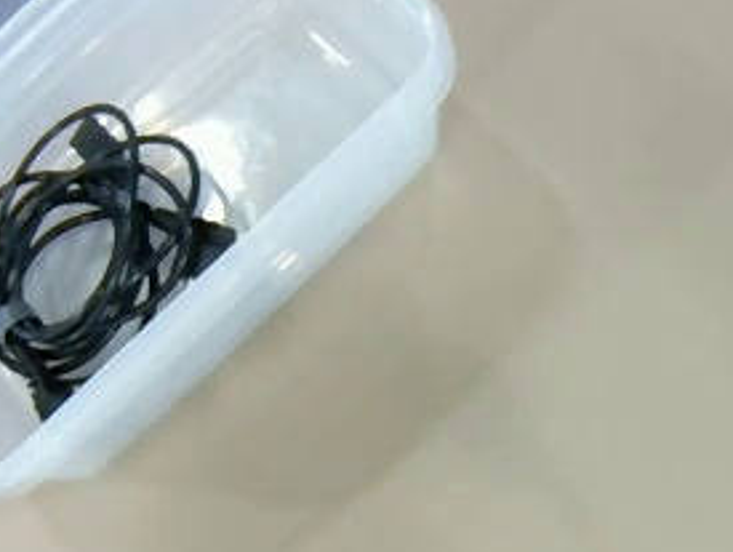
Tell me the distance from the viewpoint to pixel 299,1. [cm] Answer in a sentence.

Pixel 299,1 lies at roughly 58.0 centimeters from the camera.

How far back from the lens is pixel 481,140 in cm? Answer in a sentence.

The scene depth at pixel 481,140 is 55.8 centimeters.

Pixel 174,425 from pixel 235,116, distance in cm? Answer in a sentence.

The estimated distance from pixel 235,116 to pixel 174,425 is 18.8 centimeters.

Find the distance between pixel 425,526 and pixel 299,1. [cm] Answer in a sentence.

Going straight from pixel 425,526 to pixel 299,1 covers 32.0 centimeters.

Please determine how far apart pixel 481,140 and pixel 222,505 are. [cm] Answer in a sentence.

A straight line from pixel 481,140 to pixel 222,505 would be 25.4 centimeters long.

